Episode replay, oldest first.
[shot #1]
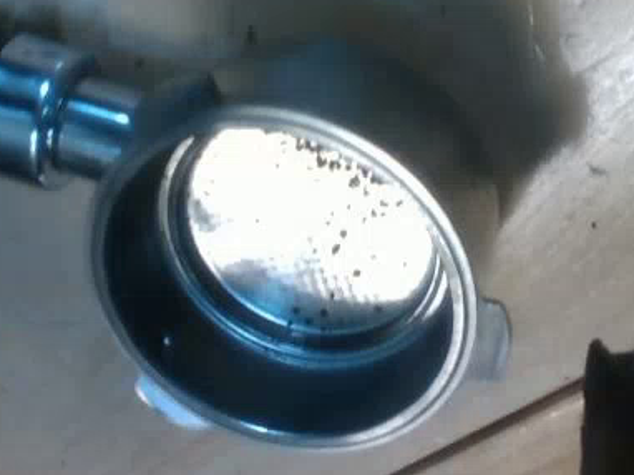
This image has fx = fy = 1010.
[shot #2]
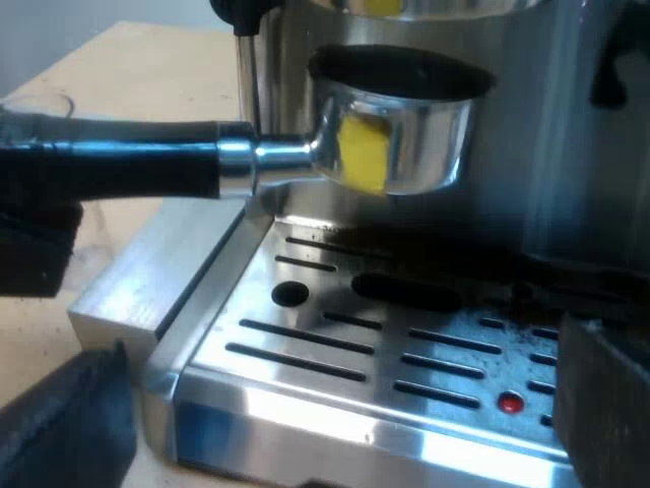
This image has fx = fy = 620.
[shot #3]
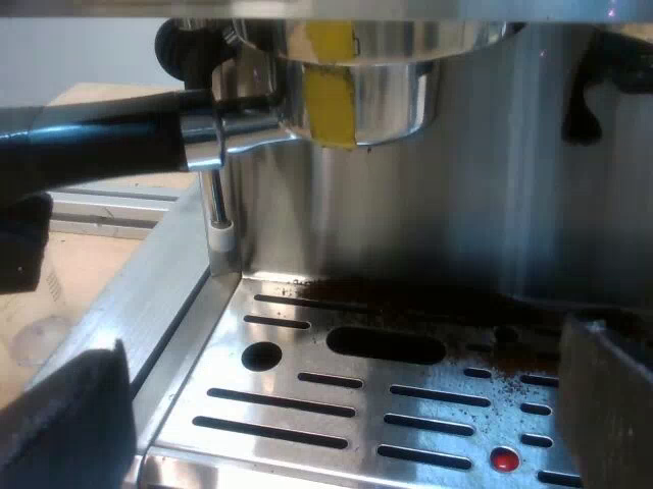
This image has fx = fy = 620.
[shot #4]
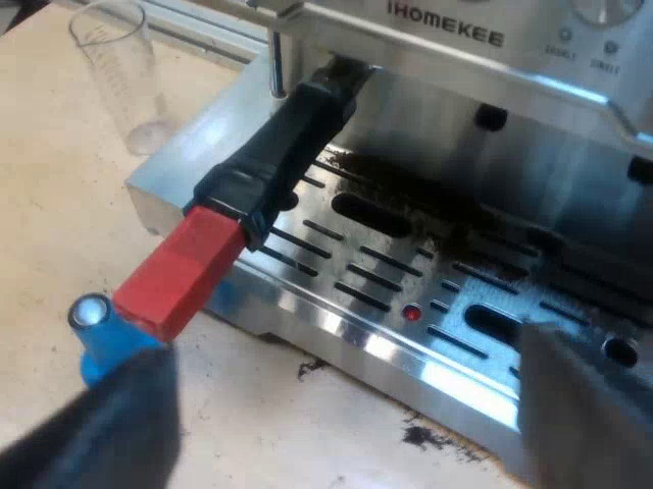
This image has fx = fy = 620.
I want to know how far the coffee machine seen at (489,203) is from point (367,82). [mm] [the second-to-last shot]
113 mm
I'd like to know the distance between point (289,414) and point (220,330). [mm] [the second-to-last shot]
66 mm
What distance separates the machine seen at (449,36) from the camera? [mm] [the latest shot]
201 mm
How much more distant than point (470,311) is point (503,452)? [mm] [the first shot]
59 mm
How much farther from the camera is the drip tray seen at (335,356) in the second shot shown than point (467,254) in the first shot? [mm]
148 mm
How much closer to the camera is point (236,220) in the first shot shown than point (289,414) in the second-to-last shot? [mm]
102 mm
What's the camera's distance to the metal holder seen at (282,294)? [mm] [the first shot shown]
167 mm
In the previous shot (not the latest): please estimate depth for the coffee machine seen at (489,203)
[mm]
287 mm
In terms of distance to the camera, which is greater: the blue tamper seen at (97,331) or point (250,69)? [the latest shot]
Point (250,69)
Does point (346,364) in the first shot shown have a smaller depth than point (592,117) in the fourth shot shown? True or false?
True
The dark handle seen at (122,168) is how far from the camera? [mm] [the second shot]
197 mm
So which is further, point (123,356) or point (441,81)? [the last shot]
Point (123,356)
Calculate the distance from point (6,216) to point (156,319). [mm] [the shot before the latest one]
133 mm
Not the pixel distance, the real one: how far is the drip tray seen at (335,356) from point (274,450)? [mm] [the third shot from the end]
48 mm
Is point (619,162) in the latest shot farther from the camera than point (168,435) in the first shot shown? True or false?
True
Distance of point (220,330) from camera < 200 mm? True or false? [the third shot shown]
False
